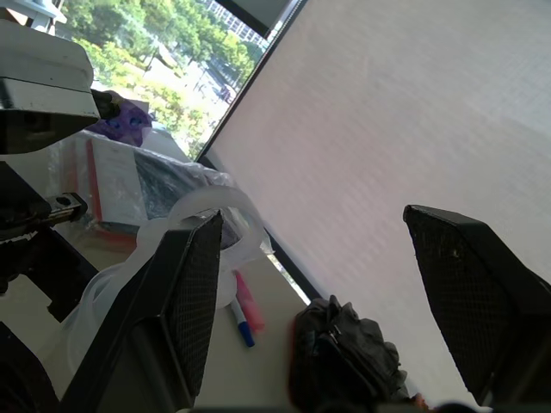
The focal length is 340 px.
Q1. Is the marker pen at x=241, y=322 at less than 7 inches from the camera? Return a boolean.
A1. False

Q2. depth of the spot at pixel x=213, y=134
A2. About 35.8 inches

Q3. In this picture, how far from the camera is the spot at pixel x=291, y=124?
A3. About 31.4 inches

Q4. Which one is more in the foreground, the spot at pixel x=309, y=223 or the spot at pixel x=439, y=164?
A4. The spot at pixel x=439, y=164

Q5. Tell me if the spot at pixel x=524, y=204 is nearer to the camera than 15 inches. Return a boolean.
A5. False

Q6. What's the z-distance of the spot at pixel x=488, y=247 from the camera?
A6. About 2.8 inches

